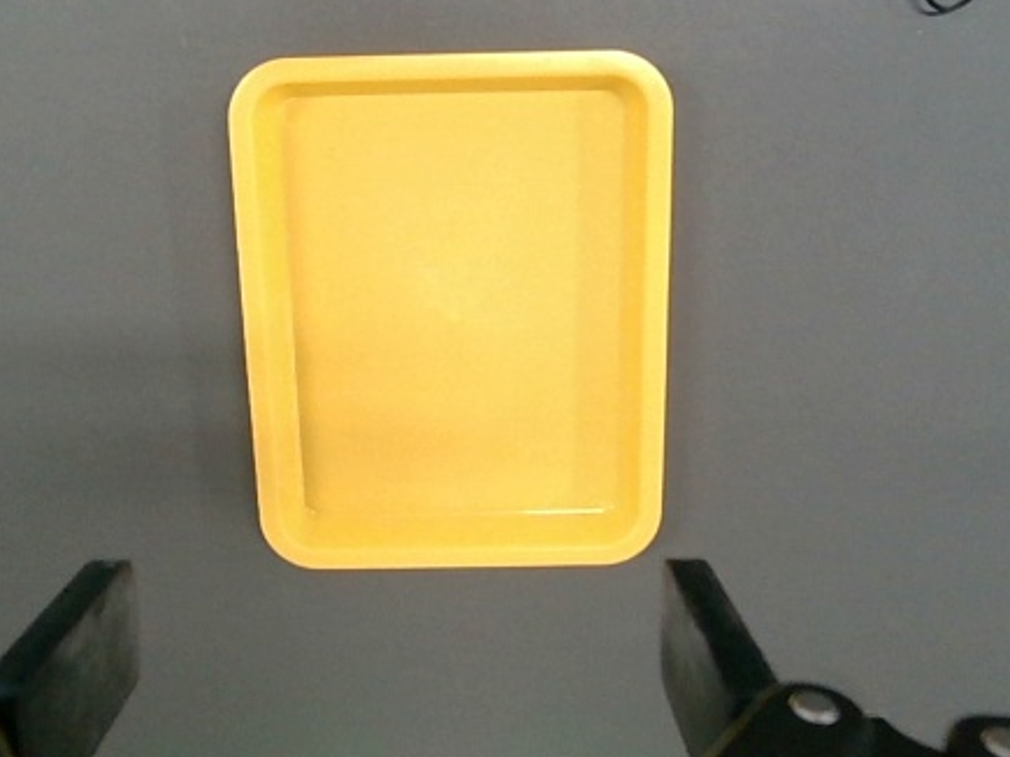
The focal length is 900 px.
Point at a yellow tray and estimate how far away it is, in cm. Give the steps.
Position in the image: (458, 214)
Endpoints: (449, 57), (458, 565)
Size in pixels = sqrt((458 - 449)**2 + (565 - 57)**2) = 508 px
Real size ~ 32.9 cm
Depth = focal length * real size / size in pixels = 900 * 32.9 / 508 = 58.3 cm
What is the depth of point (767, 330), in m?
0.588
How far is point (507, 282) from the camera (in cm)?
58.4
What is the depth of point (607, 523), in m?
0.609
